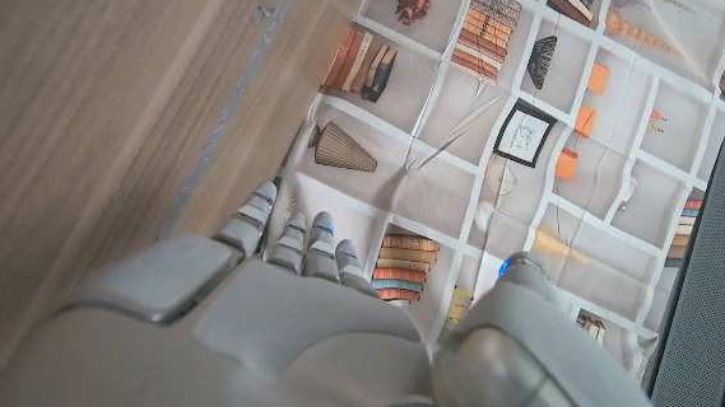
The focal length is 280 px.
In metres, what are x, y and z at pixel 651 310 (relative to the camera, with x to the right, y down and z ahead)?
(0.621, 0.215, 0.627)

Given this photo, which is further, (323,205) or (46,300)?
(323,205)

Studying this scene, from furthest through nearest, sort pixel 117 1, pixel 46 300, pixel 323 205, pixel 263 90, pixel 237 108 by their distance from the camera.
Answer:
1. pixel 323 205
2. pixel 263 90
3. pixel 237 108
4. pixel 46 300
5. pixel 117 1

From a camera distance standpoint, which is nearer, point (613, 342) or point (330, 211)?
point (330, 211)

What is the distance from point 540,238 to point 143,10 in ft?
2.180

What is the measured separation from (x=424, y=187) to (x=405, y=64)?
0.745 ft

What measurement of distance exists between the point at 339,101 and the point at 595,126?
543 millimetres

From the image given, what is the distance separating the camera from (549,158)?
607mm

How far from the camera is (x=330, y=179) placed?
1.734 ft

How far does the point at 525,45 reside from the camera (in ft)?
1.998

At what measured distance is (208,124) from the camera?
0.732ft

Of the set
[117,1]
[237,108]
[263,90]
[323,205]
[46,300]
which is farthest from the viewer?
[323,205]

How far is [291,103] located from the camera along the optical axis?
0.405 m

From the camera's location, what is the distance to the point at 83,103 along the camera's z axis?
121mm

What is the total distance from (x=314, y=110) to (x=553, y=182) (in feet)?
1.646

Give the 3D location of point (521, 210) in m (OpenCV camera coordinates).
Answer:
(0.317, 0.014, 0.578)

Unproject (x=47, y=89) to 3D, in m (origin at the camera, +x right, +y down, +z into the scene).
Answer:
(-0.121, -0.040, 0.105)

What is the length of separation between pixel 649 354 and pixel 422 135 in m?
0.638

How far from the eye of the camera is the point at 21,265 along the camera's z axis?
0.401 feet

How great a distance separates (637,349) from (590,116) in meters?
0.466

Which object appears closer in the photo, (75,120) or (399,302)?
(75,120)

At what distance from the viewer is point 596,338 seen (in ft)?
1.999

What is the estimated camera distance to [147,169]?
177 mm
